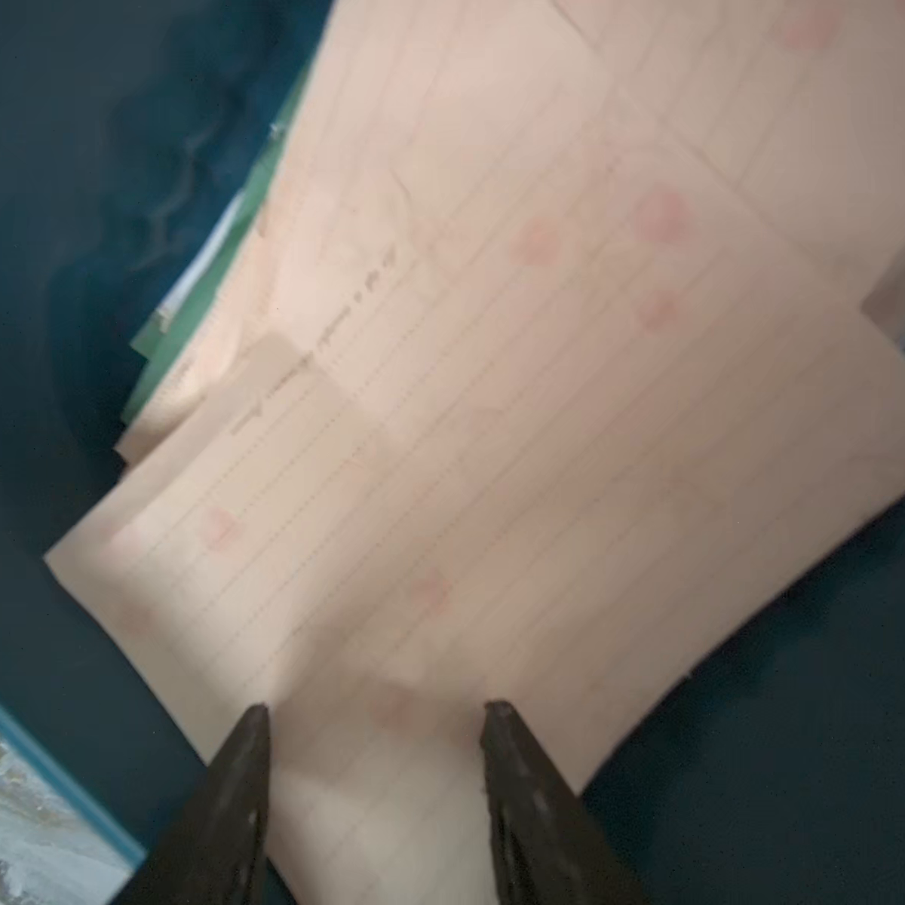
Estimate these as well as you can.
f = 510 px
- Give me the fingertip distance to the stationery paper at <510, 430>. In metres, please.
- The gap is 0.060 meters.
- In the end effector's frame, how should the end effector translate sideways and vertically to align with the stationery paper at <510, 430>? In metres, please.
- Shift 0.025 meters right and 0.044 meters up.
